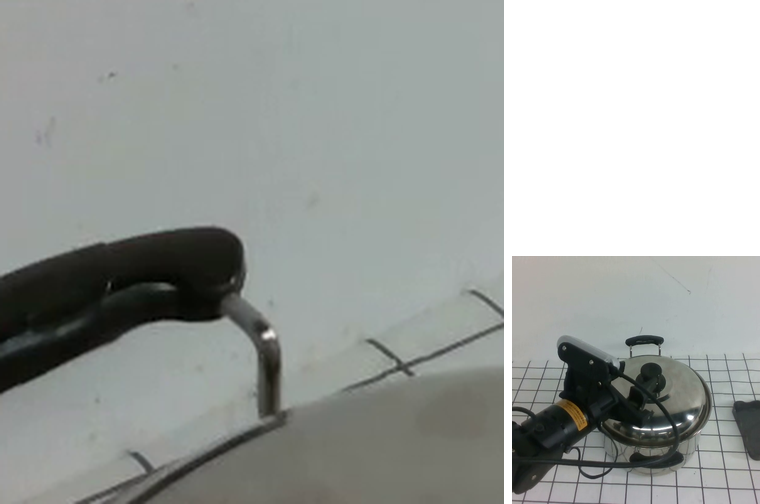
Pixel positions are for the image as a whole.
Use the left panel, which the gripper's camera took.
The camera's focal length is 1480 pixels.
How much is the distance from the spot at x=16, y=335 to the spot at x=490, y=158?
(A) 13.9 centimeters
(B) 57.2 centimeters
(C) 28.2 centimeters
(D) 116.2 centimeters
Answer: (C)
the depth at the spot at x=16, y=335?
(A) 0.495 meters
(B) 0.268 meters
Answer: (B)
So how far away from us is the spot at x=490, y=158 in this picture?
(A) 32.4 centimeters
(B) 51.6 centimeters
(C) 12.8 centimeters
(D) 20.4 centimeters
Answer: (B)
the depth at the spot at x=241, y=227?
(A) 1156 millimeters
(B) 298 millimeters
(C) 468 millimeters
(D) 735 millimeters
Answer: (C)
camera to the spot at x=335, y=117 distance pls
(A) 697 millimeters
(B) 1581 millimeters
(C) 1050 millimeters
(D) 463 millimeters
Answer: (D)
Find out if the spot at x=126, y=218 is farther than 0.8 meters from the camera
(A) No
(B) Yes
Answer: (A)
